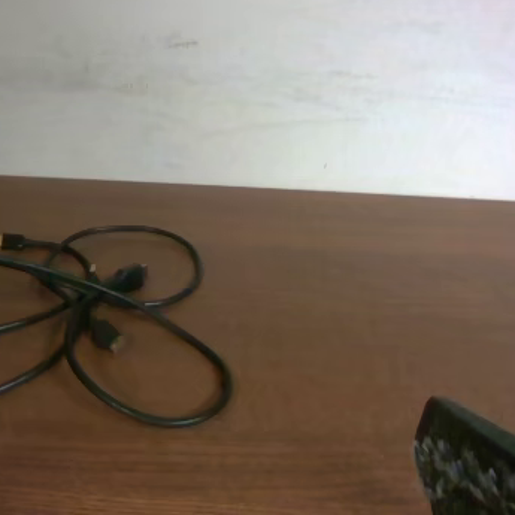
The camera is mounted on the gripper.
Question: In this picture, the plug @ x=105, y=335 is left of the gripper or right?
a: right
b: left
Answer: b

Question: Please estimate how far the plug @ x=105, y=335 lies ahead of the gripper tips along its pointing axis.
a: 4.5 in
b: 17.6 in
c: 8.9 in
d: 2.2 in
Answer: c

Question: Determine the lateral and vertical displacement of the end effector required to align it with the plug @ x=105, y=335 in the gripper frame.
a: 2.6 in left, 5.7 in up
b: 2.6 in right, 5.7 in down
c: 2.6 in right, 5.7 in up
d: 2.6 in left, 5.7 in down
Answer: d

